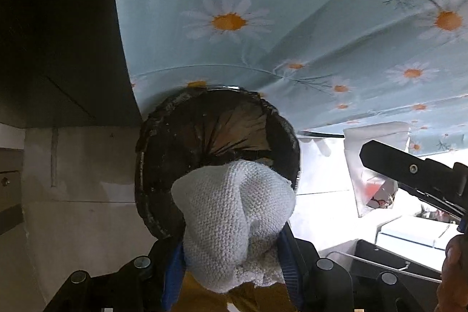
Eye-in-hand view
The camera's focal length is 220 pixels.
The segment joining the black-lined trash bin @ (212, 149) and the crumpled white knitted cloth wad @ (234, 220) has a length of 0.360m.
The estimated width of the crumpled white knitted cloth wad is 0.051m.
